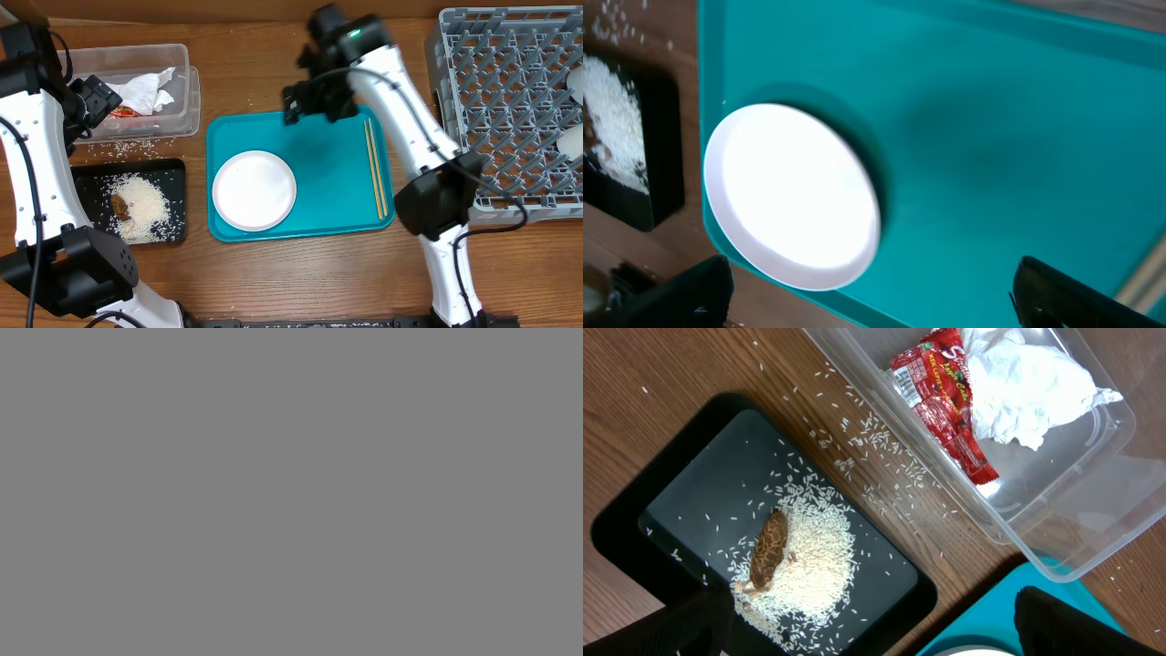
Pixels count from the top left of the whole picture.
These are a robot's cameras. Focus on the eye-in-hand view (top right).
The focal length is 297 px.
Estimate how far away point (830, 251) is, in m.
0.303
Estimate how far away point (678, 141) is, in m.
0.332
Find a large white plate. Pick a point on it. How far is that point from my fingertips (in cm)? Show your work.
Where the fingertips would meet: at (871, 271), depth ≈ 9.5 cm
Large white plate: at (793, 195), depth ≈ 29.6 cm
Forward = object depth - fingertip depth = 29.6 - 9.5 = 20.1 cm
Right of the fingertips ≈ -7.8 cm
Down from the fingertips ≈ -0.2 cm
Straight-line distance = √(forward² + right² + down²) = √(20.1² + (-7.8)² + (-0.2)²) = 21.6 cm
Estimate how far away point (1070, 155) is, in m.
0.197
